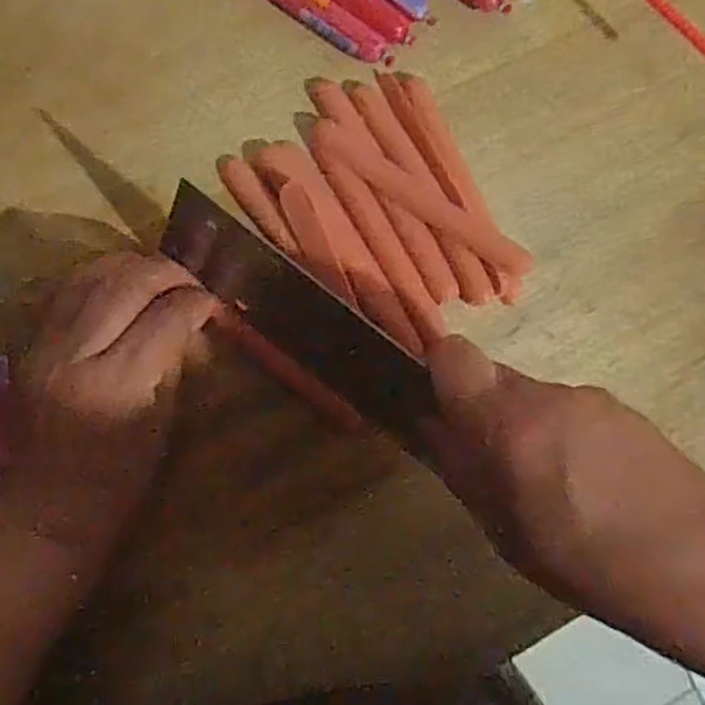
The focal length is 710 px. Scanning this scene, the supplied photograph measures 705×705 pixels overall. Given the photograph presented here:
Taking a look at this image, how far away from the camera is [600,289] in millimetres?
403

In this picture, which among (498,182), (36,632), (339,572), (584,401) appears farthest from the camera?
(498,182)

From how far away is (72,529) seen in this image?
1.059ft

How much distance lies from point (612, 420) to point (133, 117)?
10.19 inches

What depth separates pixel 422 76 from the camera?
0.365m

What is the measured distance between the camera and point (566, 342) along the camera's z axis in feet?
1.304

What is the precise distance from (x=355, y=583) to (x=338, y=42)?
26.6 centimetres

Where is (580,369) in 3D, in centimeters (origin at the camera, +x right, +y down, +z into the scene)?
(12.0, 0.8, 39.8)

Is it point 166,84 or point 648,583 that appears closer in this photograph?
point 648,583

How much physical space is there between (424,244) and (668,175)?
5.97 inches

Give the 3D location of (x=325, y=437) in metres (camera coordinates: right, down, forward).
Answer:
(-0.014, 0.040, 0.353)

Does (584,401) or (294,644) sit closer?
(584,401)

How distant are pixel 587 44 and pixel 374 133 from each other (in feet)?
0.440

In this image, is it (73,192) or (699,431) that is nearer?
(73,192)

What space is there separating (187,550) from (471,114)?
0.262m

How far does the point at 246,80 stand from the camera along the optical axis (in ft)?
1.163

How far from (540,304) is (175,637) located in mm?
245

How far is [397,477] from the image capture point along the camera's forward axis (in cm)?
35.0

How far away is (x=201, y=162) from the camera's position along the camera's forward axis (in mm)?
351

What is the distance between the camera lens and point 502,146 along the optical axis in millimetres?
383

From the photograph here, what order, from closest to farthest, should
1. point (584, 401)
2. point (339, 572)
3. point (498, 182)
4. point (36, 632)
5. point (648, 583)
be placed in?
1. point (648, 583)
2. point (584, 401)
3. point (36, 632)
4. point (339, 572)
5. point (498, 182)

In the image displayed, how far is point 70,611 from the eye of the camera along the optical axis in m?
0.315

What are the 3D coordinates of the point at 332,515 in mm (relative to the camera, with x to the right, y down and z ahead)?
(-10, 76, 349)
